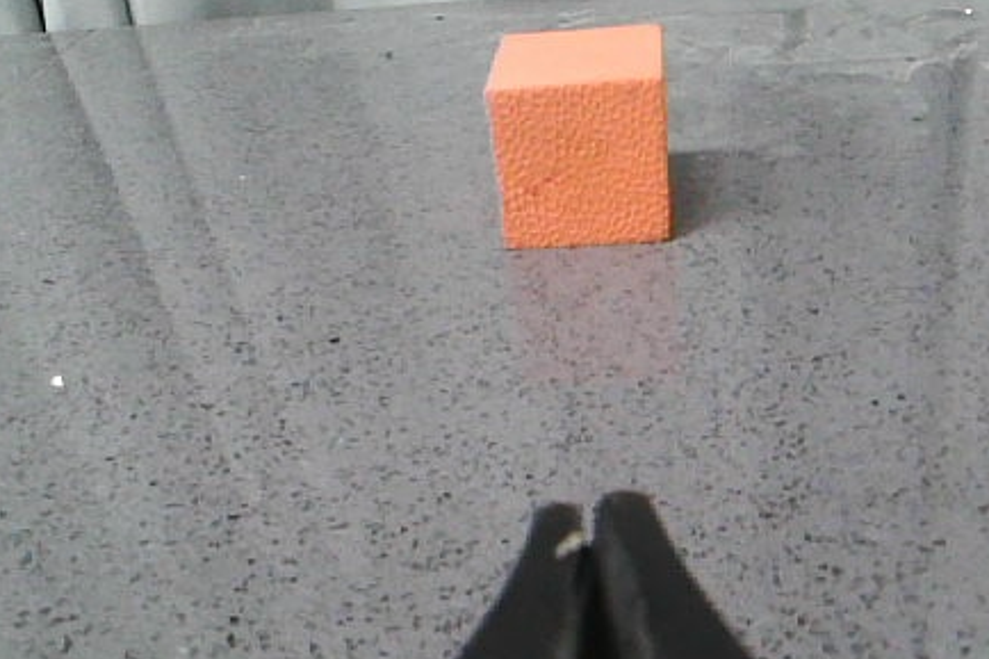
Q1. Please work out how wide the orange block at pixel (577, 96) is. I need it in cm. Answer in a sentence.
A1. A gripper closing on the orange block at pixel (577, 96) needs an opening of about 5.8 cm.

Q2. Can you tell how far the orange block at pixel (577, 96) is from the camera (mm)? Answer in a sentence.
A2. Relative to the camera, the orange block at pixel (577, 96) sits at a depth of 369 mm.

